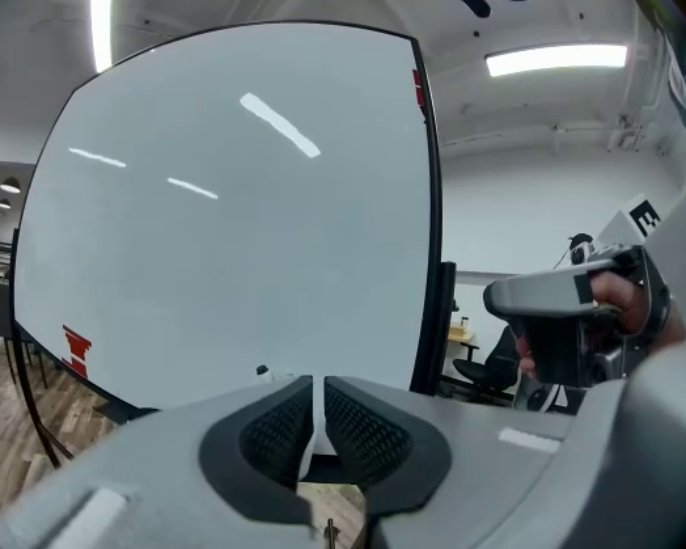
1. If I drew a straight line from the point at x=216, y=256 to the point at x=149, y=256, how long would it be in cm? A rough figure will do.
12 cm
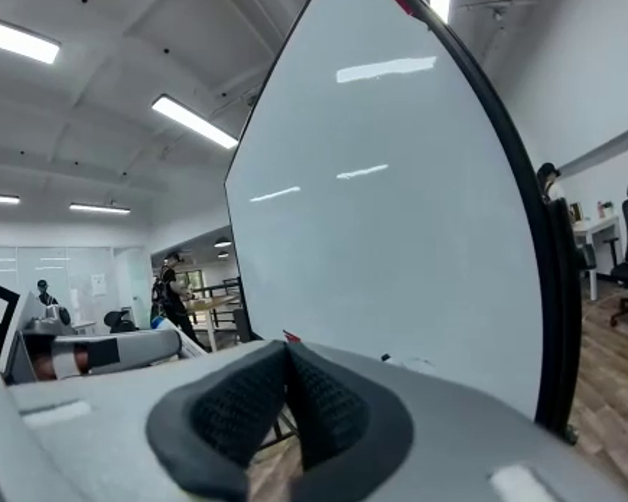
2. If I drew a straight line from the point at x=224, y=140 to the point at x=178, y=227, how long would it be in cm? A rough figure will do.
287 cm
